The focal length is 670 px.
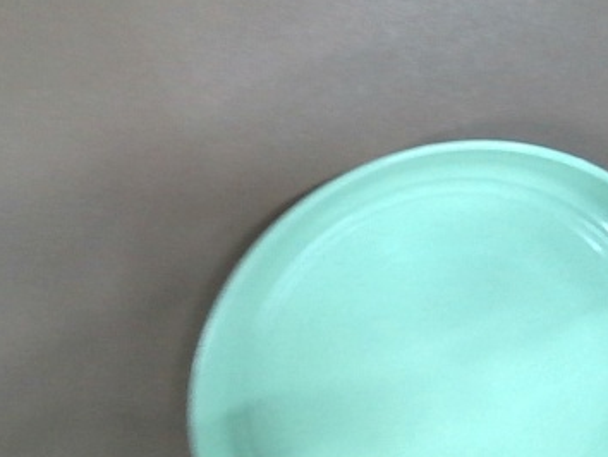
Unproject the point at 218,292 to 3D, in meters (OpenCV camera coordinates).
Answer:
(-0.032, 0.024, 0.253)

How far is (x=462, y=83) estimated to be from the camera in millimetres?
239

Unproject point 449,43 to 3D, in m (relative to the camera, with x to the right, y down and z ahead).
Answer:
(0.052, -0.066, 0.237)

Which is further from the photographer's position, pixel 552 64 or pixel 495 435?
pixel 495 435

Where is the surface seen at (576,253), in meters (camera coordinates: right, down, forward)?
(0.103, 0.009, 0.245)

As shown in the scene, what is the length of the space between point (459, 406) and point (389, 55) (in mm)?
137

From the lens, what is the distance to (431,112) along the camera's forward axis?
0.241 meters

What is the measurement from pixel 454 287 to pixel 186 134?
0.373 ft

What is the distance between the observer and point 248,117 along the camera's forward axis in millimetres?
242

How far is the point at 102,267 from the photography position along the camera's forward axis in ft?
0.825

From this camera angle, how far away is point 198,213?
0.248m

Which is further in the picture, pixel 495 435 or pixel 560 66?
pixel 495 435

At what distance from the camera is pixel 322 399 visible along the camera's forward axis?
0.256 meters

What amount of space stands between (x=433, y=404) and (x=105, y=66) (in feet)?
0.574

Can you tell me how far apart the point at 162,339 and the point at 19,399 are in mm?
60

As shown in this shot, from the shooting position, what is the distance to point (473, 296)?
0.819 feet

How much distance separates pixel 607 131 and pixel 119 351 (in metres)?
0.202

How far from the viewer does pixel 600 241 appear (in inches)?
9.53

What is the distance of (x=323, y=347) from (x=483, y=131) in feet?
0.331

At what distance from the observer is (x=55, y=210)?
0.248 metres
